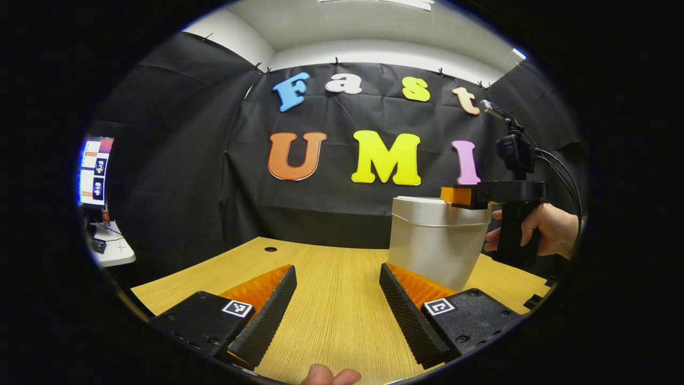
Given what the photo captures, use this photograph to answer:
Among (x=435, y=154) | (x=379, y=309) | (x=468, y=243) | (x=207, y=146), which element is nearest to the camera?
(x=468, y=243)

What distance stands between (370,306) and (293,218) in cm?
55.6

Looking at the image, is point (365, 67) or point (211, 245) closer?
point (211, 245)

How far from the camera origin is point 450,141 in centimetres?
74.8

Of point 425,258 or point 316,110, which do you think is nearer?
point 425,258

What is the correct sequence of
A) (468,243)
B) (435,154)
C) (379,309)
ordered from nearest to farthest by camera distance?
(468,243) < (379,309) < (435,154)

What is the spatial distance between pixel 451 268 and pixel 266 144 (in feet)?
3.09

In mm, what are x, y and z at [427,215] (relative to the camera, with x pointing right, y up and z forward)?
(143, -36, 252)

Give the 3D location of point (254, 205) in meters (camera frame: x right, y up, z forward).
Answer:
(-0.423, -0.051, 0.765)

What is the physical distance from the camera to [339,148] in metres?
0.79

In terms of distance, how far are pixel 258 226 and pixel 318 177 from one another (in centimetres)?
41.4

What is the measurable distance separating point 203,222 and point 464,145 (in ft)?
4.67

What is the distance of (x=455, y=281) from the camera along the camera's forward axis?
25.4cm

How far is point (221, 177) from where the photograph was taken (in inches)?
28.64

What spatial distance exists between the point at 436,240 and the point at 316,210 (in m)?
0.57

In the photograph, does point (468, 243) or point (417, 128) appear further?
point (417, 128)

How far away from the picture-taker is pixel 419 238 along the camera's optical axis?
262 millimetres

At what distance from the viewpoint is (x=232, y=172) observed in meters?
0.75

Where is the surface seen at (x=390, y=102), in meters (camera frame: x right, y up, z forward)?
(0.284, 0.592, 0.790)

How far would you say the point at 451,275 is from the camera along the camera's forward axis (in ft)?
0.83

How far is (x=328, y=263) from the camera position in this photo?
543 millimetres

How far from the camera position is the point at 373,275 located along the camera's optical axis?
475 millimetres

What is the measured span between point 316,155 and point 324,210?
297 millimetres
